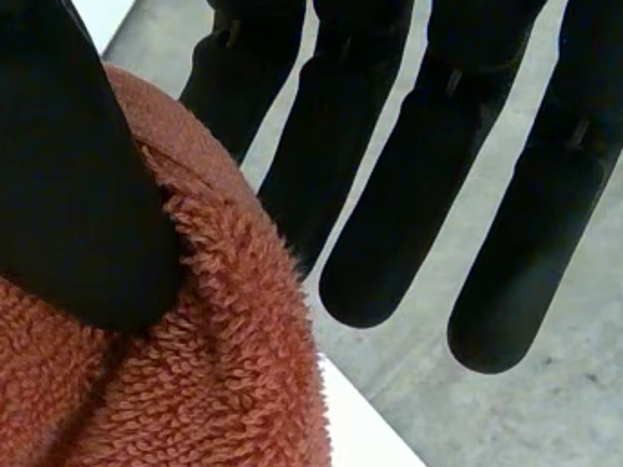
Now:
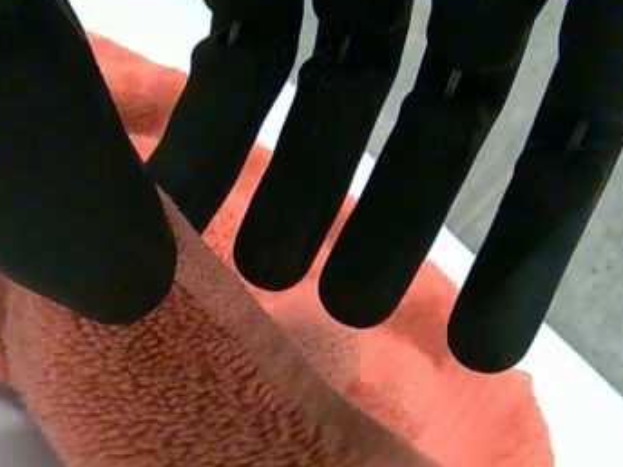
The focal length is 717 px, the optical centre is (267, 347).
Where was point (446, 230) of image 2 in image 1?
[360, 396]
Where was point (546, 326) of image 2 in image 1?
out of view
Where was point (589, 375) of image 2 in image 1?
out of view
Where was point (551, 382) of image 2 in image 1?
out of view
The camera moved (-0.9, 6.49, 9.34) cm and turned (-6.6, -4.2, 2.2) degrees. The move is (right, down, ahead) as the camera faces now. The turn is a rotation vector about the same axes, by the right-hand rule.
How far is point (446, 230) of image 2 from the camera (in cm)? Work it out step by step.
Match in image 1: (360, 396)
Lens distortion: small
Corrected for the turn = (360, 396) rotated by (6.6, 4.2, -2.2) degrees = (414, 309)
Parallax in y = 309 - 230 = 79 px
Pixels from centre = 309 - 347 = -38 px
Depth = (focal length × move down - pixels from centre × move ahead) / parallax = (717 × 6.49 - (-38) × 9.34) / 79 = (4653.33 - (-354.92)) / 79 = 5008.25 / 79 = 63.4 cm
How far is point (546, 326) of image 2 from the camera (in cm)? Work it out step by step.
Match in image 1: out of view, so can't triangulate
Estimated depth ≈ 58.2 cm
